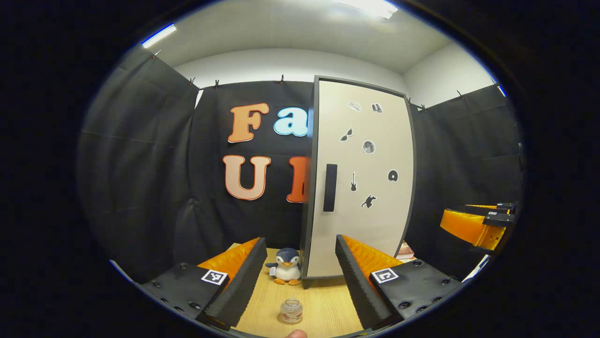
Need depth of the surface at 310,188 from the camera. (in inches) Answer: 17.1 in.
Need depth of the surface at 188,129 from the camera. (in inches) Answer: 30.8 in.
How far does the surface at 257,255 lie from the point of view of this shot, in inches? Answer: 4.4 in.
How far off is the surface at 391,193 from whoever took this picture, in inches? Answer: 16.9 in.
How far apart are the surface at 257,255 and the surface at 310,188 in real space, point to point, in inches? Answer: 13.0 in.
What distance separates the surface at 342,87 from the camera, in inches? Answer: 17.2 in.
